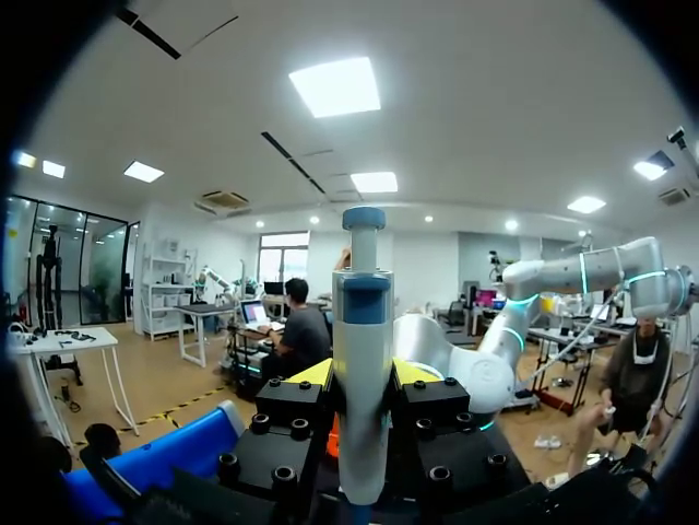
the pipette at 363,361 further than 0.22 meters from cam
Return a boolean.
False
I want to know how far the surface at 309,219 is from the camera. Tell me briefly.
It's 4.69 meters away.
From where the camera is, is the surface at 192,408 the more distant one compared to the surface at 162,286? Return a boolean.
False
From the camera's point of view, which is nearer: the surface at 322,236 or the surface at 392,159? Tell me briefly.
The surface at 392,159, I think.
